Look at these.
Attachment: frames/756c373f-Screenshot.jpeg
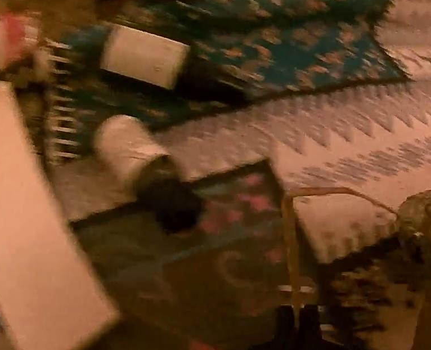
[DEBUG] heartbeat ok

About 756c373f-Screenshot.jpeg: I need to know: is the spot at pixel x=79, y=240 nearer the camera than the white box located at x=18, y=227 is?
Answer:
Nope
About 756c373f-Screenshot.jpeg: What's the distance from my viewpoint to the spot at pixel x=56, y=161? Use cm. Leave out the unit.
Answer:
19.3
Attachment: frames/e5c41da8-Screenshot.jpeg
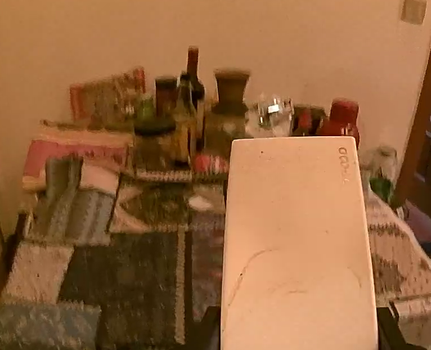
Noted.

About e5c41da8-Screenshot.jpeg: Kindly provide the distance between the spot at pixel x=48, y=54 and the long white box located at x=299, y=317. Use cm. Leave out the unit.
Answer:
112.5
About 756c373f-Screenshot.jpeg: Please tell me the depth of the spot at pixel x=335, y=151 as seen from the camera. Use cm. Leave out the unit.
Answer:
19.5
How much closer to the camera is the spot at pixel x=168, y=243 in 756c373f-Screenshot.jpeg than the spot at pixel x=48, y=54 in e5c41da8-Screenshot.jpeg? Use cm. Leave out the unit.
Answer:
79.8
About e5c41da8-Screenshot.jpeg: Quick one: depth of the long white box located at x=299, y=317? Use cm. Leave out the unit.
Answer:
9.7
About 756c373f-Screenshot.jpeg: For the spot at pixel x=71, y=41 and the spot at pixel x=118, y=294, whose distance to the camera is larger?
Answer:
spot at pixel x=71, y=41
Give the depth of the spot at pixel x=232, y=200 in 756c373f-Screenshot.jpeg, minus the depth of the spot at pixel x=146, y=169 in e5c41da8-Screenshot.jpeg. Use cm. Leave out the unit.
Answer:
-57.4
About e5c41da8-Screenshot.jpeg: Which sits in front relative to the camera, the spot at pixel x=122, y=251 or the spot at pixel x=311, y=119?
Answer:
spot at pixel x=122, y=251
